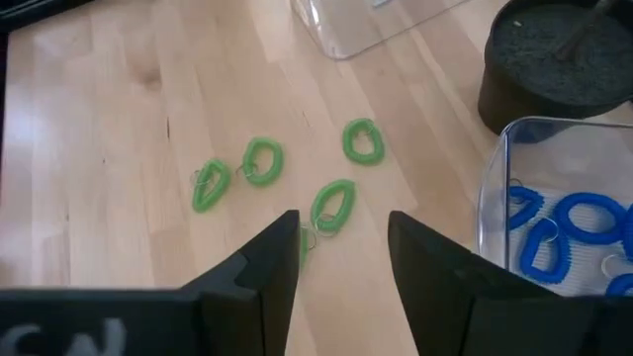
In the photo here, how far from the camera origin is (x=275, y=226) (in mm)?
91

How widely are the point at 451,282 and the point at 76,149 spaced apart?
1.627 ft

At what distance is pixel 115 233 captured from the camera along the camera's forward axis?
365mm

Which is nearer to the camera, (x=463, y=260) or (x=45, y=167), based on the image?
(x=463, y=260)

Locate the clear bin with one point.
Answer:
(495, 198)

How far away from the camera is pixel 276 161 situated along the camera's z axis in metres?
0.365

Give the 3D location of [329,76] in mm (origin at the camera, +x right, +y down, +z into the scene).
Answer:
(16, -128, 401)

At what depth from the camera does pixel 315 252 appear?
0.322 m

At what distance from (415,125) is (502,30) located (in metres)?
0.119

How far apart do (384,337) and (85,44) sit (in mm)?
581

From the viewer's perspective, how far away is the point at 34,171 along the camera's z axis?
41.7 centimetres

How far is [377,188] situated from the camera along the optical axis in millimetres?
339

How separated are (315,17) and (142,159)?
29.4cm

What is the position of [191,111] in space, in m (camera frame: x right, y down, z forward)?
(-0.162, -0.087, 0.413)

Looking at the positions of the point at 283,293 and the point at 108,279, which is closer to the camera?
the point at 283,293

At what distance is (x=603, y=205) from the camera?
28.9 cm

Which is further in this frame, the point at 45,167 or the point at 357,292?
the point at 45,167

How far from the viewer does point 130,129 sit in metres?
0.417
